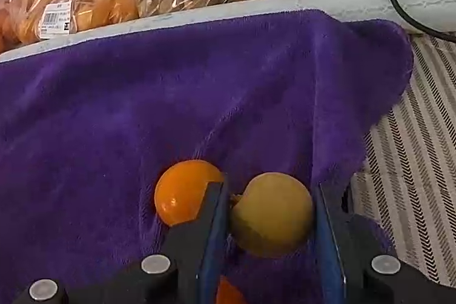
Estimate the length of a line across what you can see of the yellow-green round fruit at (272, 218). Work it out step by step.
Real size ≈ 2.7 cm
Opposite edges: (272, 172), (272, 257)
Size in pixels = 257 - 172 = 85 px
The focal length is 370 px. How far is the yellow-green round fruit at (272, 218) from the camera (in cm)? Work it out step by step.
Distance = focal length × real size / size in pixels = 370 × 2.7 / 85 = 11.8 cm
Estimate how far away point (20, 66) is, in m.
0.256
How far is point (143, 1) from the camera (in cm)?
29.8
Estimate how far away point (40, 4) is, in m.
0.338
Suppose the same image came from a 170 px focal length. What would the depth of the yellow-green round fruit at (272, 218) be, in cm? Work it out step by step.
Distance = focal length × real size / size in pixels = 170 × 2.7 / 85 = 5.4 cm
